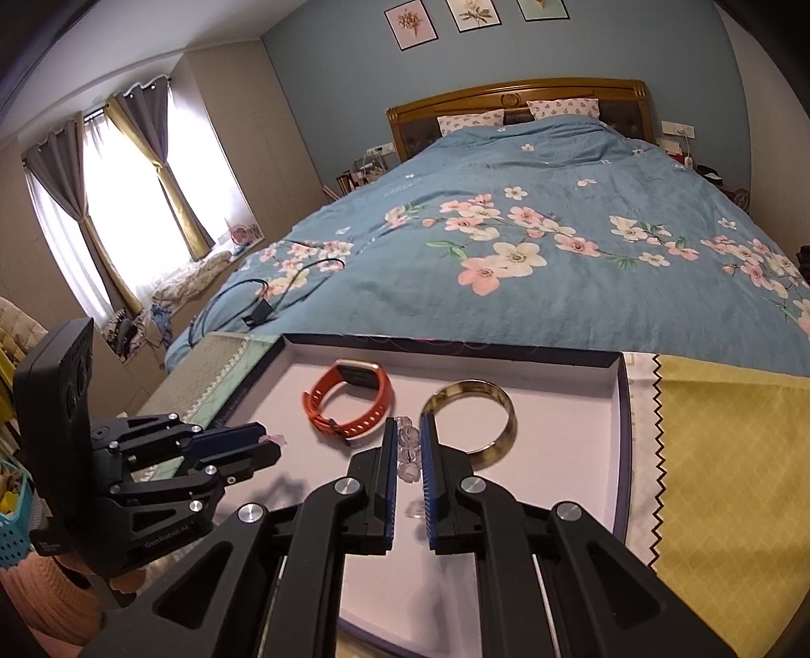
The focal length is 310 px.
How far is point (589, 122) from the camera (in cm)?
109.4
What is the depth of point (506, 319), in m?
0.37
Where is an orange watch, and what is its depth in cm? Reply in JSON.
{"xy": [361, 373], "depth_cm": 23.2}
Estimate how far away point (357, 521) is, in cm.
7.0
